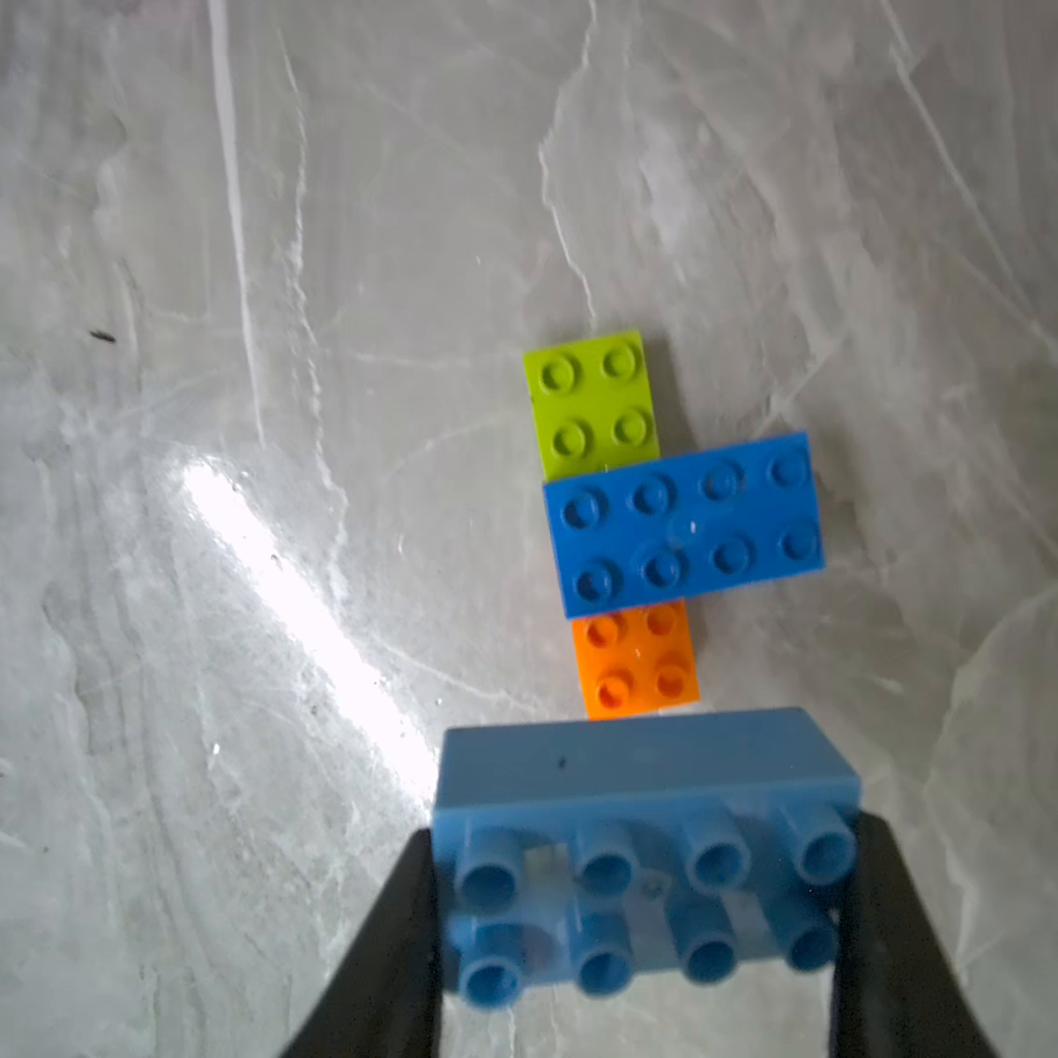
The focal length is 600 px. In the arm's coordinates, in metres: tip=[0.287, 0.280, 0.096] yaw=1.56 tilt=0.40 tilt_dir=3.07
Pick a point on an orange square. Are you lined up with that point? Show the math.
Orange square: at (634, 648)
Where the gripper would land: (578, 865)
Error right in the image: about 0.017 m
Error up in the image: about 0.015 m
Image right, in the arm's axes = (cos(yaw), sin(yaw)) = (cos(1.56), sin(1.56)) = (0.011, 1.000)
Image up, in the arm's axes = (-sin(yaw), cos(yaw)) = (-1.000, 0.011)
Move = error right * image right + error up * image up = 0.017 * (0.011, 1.000) + 0.015 * (-1.000, 0.011) = (-0.015, 0.017) m
Target = tip + move = (0.287, 0.280) + (-0.015, 0.017) = (0.272, 0.297) m
Distance to move = sqrt((-0.015)^2 + 0.017^2) = 0.023 m
Lined up (within 0.02 m)? 0.023 >= 0.02, so no
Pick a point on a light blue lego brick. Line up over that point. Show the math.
Light blue lego brick: at (640, 846)
Where the gripper would land: (578, 865)
Error right in the image: about 0.009 m
Error up in the image: about 0.008 m
Image right, in the arm's axes = (cos(yaw), sin(yaw)) = (cos(1.56), sin(1.56)) = (0.011, 1.000)
Image up, in the arm's axes = (-sin(yaw), cos(yaw)) = (-1.000, 0.011)
Move = error right * image right + error up * image up = 0.009 * (0.011, 1.000) + 0.008 * (-1.000, 0.011) = (-0.008, 0.009) m
Target = tip + move = (0.287, 0.280) + (-0.008, 0.009) = (0.279, 0.289) m
Distance to move = sqrt((-0.008)^2 + 0.009^2) = 0.012 m
Already lined up (within 0.02 m)? 0.012 < 0.02, so yes
